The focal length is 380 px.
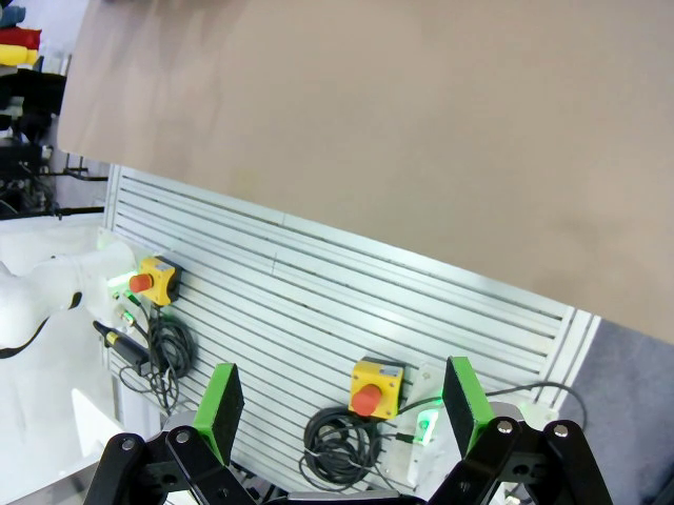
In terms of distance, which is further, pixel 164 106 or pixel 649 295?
pixel 164 106

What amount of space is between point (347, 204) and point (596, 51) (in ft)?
1.152

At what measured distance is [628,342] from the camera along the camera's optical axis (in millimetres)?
1092

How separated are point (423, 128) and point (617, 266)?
26.7 centimetres

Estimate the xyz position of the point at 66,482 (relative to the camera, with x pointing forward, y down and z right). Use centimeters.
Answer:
(58.8, 49.4, -60.3)

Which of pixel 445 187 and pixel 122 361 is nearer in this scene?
pixel 445 187

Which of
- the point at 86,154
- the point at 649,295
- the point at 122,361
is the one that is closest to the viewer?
the point at 649,295

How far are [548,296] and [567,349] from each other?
188 millimetres

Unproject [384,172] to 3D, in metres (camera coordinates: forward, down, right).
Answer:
(0.428, -0.100, 0.053)

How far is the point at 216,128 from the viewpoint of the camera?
0.507 m

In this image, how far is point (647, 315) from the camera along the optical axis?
13.01 inches

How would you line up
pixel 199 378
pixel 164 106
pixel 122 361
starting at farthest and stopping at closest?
pixel 122 361 → pixel 199 378 → pixel 164 106

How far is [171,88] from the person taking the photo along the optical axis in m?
0.533

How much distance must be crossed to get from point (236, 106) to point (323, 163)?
0.160 metres

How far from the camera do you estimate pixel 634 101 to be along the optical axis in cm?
30.3

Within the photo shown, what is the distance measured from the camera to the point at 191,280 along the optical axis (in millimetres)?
750

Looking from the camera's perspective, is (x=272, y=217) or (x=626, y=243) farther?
(x=272, y=217)

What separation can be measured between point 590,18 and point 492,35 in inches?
4.96

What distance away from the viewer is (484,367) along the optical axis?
54.5 centimetres

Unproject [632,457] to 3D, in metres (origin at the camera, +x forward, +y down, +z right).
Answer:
(1.091, 0.818, 1.217)

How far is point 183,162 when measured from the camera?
0.539 m

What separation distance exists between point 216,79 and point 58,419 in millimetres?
2224

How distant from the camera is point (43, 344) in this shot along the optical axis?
151.6 cm
